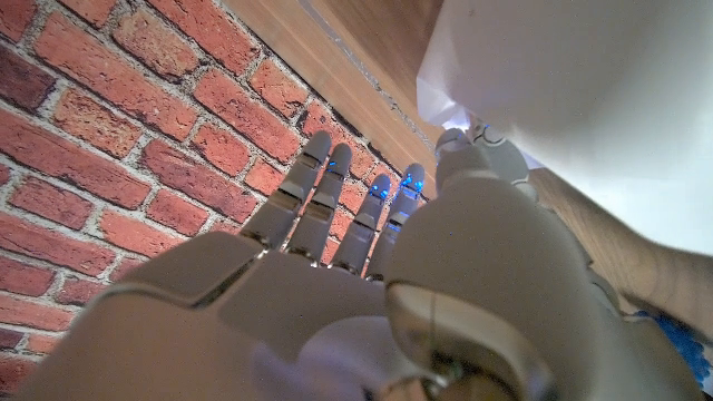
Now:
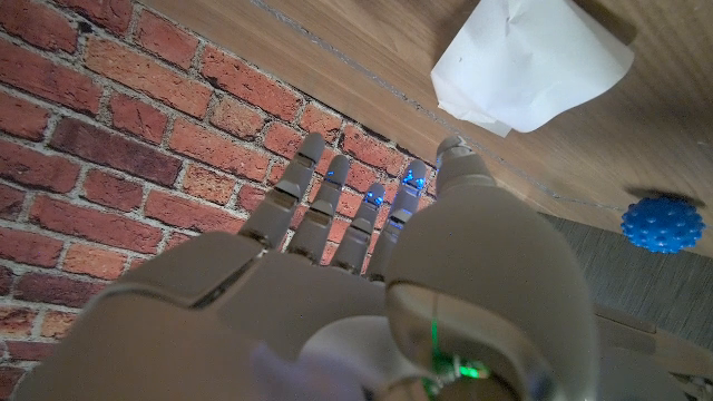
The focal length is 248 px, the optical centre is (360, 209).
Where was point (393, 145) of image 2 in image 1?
[365, 142]
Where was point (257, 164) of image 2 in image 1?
[180, 117]
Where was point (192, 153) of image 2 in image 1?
[75, 72]
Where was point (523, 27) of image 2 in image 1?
out of view
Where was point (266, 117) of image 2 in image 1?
[203, 58]
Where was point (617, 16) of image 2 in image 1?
out of view
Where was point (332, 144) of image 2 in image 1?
[290, 120]
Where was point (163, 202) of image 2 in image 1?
[15, 129]
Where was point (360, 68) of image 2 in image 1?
[318, 18]
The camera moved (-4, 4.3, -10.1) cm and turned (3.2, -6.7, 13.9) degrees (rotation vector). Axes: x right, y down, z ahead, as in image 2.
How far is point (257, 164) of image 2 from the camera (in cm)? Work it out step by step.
Match in image 1: (180, 117)
Lens distortion: small
With the camera's turn undone = (180, 117) rotated by (-3.2, 6.7, -13.9) degrees = (210, 177)
Shift in x = 210 − 257 = -47 px
Pixels from centre = 210 − 360 = -150 px
Depth = (focal length × move right − pixels from centre × move ahead) ÷ shift = (248 × (-4) − (-150) × (-10.1)) ÷ (-47) = (-992 − 1515) ÷ (-47) = -2507 ÷ (-47) = 53.3 cm
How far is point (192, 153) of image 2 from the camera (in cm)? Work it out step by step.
Match in image 1: (75, 72)
Lens distortion: small, but non-square pixels can throw off triangulation
Depth by eye ≈ 48.7 cm
